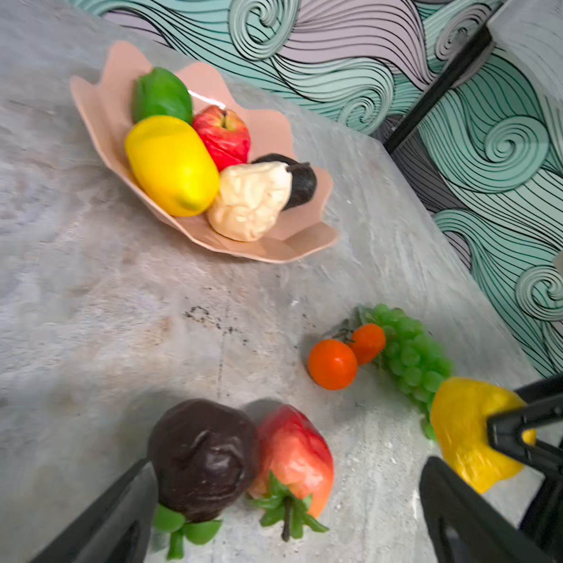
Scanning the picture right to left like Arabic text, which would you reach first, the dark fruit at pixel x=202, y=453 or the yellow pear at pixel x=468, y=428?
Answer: the yellow pear
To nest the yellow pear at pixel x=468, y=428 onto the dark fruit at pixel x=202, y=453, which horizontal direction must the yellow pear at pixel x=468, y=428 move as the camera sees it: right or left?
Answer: left
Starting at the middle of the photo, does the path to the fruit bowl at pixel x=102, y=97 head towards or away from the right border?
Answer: away from
